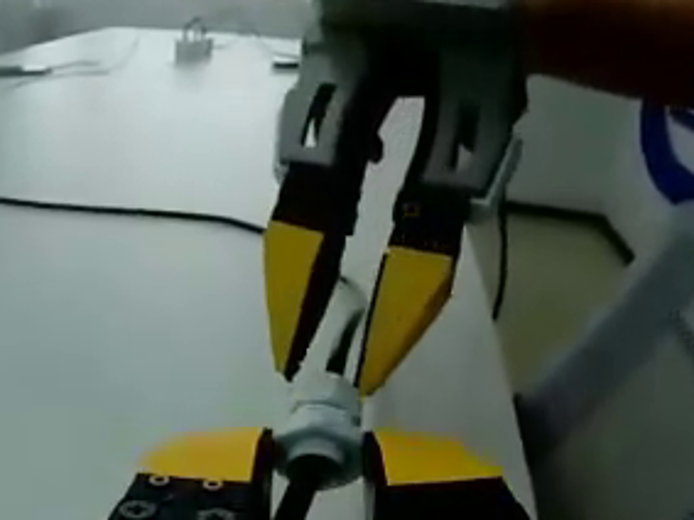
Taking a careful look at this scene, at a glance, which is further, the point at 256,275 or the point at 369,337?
the point at 256,275

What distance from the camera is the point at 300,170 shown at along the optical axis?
6.88 inches

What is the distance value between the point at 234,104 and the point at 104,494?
75.7 centimetres

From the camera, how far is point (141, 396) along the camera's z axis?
280 millimetres

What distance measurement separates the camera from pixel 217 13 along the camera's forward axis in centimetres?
216.2

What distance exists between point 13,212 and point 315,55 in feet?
1.330

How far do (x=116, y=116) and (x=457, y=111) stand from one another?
713 millimetres

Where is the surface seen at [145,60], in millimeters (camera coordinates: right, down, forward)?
(-508, -497, 1171)

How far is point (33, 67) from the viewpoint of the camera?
1.028 metres

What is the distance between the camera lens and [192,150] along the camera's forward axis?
639mm

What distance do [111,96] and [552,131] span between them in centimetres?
216.1

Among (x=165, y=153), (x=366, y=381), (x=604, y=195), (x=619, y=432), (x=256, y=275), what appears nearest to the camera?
(x=366, y=381)

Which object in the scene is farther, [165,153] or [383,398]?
[165,153]

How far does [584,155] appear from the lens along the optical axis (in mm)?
2434

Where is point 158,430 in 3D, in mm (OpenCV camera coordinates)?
(-101, 96, 262)

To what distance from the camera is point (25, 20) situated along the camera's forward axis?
215.7 cm

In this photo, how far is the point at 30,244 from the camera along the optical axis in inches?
15.55

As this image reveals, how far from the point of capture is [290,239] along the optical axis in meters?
0.166

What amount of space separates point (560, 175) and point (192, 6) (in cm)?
201.7

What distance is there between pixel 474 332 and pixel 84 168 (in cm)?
46.7

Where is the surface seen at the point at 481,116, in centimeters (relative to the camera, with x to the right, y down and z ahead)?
(4.6, -4.8, 16.8)

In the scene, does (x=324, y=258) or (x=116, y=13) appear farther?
(x=116, y=13)

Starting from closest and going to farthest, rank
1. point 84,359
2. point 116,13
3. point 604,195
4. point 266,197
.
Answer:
point 84,359
point 266,197
point 116,13
point 604,195
